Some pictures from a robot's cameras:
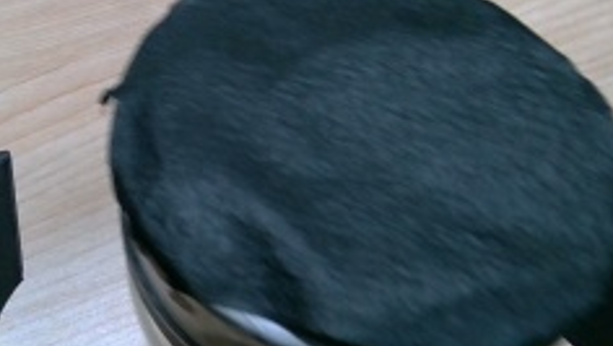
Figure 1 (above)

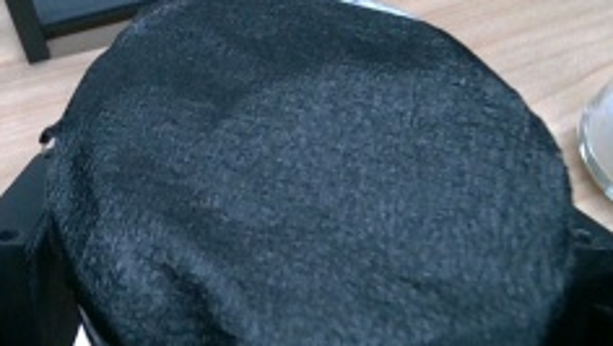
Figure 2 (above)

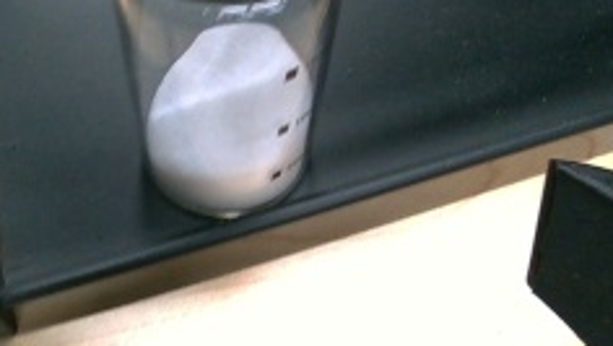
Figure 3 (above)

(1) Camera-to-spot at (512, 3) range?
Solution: 259 millimeters
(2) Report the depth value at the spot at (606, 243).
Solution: 87 millimeters
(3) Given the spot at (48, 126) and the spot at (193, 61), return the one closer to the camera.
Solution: The spot at (193, 61)
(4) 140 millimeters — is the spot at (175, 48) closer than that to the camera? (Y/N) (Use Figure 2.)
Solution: Y
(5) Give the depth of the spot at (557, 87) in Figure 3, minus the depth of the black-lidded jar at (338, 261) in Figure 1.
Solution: 178 millimeters
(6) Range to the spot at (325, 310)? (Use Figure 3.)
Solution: 184 millimeters
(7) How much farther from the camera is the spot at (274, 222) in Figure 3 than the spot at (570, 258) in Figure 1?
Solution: 124 millimeters
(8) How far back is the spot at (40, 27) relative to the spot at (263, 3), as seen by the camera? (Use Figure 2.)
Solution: 152 millimeters
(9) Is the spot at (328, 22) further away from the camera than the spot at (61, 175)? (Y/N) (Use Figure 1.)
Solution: N
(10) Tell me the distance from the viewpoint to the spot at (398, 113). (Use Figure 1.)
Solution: 64 millimeters
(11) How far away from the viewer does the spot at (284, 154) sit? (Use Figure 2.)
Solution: 57 millimeters
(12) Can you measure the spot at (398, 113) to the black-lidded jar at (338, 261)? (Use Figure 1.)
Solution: 19 millimeters
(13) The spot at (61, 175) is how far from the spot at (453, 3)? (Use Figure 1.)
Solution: 141 millimeters
